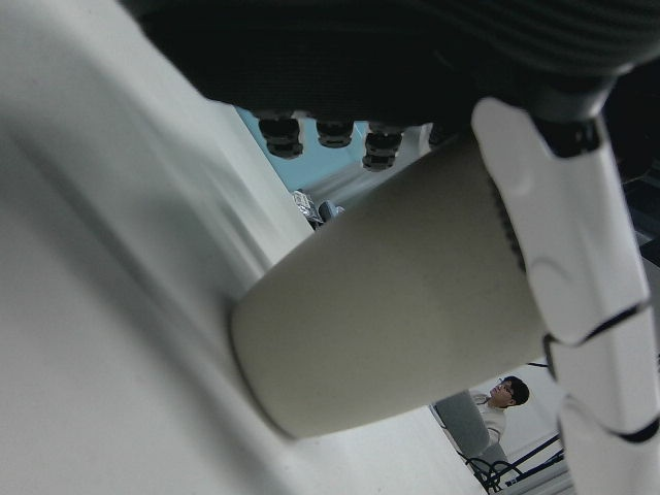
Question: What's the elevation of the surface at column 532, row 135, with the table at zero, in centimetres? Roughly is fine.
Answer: 9

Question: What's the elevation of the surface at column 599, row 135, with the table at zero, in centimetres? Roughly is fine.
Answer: 10

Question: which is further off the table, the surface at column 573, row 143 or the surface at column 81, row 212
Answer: surface at column 573, row 143

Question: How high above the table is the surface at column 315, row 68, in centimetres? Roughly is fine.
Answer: 6

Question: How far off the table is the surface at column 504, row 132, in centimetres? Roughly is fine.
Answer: 9

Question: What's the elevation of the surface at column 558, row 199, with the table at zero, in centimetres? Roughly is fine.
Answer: 9

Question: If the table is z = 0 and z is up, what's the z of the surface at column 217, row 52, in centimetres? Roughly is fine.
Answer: 5

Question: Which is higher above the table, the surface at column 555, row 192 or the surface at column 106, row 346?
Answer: surface at column 555, row 192

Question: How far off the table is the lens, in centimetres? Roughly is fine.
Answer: 6

